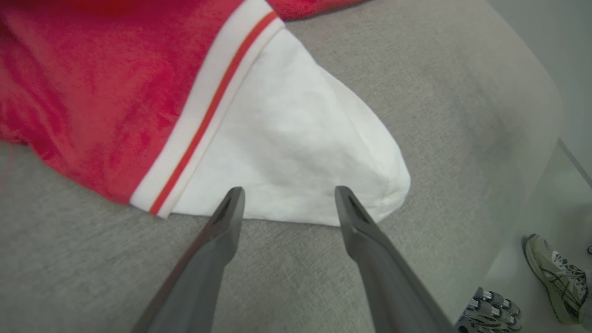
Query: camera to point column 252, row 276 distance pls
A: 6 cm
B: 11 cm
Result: B
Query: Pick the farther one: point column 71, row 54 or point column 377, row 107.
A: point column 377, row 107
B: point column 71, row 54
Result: A
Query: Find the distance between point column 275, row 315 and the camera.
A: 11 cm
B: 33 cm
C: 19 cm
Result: A
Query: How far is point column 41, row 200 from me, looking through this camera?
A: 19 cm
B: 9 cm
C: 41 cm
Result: B
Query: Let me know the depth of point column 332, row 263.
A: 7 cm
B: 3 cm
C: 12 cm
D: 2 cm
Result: C
